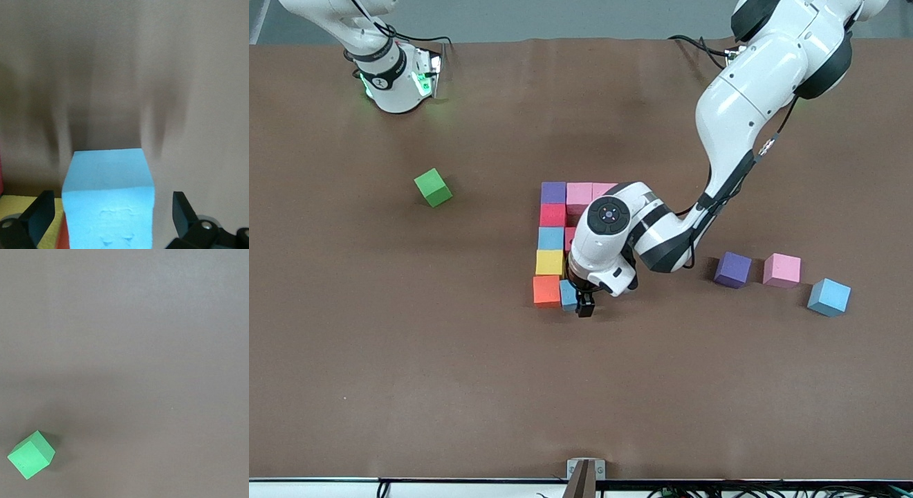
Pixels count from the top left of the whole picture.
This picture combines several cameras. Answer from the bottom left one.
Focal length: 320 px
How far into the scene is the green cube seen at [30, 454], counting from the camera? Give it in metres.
0.623 metres
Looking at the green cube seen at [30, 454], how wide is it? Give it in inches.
3.2 inches
